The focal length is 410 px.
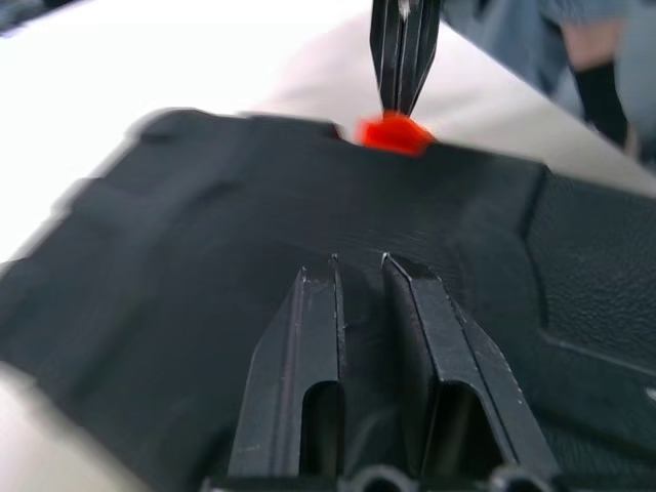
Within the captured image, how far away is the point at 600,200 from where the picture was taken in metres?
0.121

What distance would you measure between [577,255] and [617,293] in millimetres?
13

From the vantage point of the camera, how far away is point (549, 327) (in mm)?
95

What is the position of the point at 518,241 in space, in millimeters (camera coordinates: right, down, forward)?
(53, -2, 112)

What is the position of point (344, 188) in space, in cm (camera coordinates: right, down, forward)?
(0.6, -2.0, 13.6)

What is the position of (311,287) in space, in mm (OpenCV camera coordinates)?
(-3, 7, 76)

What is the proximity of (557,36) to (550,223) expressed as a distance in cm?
86.3

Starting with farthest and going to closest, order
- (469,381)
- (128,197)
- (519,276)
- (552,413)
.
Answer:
(128,197)
(519,276)
(552,413)
(469,381)

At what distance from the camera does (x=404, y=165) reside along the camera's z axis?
0.135 m

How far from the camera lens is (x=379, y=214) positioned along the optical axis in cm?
12.5

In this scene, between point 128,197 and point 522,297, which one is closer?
point 522,297

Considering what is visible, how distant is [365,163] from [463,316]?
80 millimetres

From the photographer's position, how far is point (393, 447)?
7.4cm

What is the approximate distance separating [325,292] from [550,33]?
3.058 feet

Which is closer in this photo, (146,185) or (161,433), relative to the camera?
(161,433)

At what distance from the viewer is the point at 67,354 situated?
0.119 m

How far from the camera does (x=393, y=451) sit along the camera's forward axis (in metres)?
0.074

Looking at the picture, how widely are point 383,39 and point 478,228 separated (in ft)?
0.320

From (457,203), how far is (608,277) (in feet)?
0.142

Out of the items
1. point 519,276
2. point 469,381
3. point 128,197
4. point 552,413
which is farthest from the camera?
point 128,197

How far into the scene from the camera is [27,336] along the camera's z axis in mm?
131

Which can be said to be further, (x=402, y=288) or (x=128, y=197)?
(x=128, y=197)

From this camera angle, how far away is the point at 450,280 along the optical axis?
0.345 feet
